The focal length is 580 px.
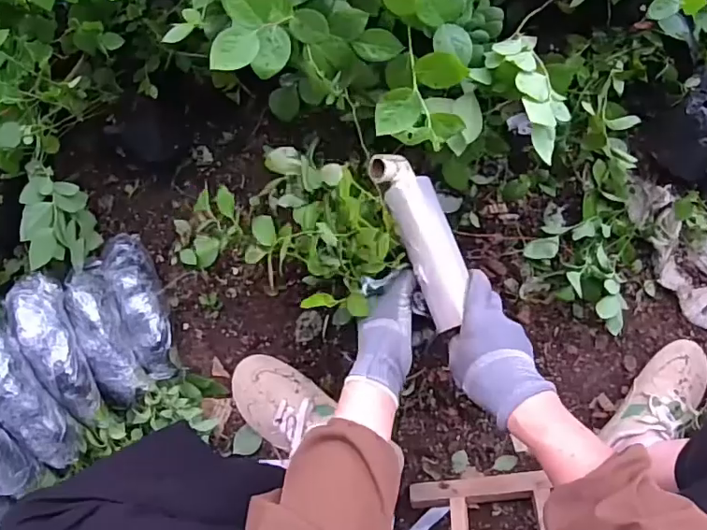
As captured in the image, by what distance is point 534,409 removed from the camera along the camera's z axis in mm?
445

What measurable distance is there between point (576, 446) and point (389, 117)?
308 mm

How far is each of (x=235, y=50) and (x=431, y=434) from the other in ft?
1.690

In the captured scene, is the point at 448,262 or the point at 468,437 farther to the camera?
the point at 468,437

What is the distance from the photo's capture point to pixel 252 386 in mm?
701

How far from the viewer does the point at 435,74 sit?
18.32 inches

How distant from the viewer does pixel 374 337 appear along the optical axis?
1.791 feet

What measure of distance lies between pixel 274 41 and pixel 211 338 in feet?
1.420

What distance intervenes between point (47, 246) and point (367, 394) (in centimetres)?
42.3

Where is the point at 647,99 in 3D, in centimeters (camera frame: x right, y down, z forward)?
(37.5, -22.1, 65.4)

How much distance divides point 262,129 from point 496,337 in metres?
0.455

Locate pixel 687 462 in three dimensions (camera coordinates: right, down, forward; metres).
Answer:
(0.351, 0.206, 0.506)

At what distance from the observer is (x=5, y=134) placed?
55.4 centimetres

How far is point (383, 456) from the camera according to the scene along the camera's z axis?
445 mm

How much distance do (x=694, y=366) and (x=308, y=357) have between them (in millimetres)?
490

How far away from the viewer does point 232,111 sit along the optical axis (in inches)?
30.88

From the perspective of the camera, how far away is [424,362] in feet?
2.291

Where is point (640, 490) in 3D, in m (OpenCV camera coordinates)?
(0.207, 0.163, 0.356)

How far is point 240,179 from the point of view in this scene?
0.765 m

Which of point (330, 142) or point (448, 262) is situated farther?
point (330, 142)
